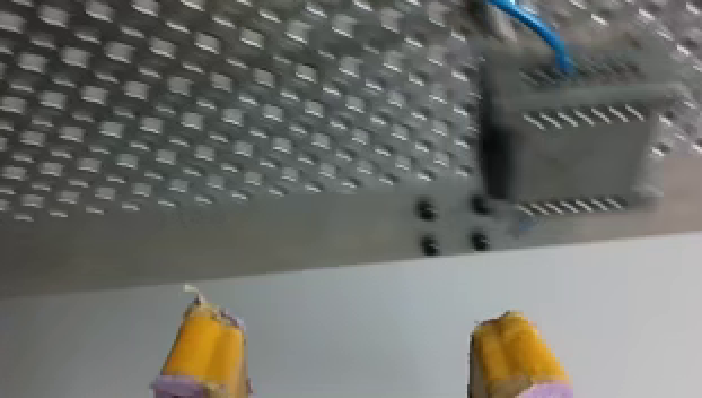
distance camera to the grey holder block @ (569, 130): 0.170 m
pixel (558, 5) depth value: 0.296 m
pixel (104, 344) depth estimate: 0.842 m
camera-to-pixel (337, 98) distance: 0.325 m
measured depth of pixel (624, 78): 0.168 m
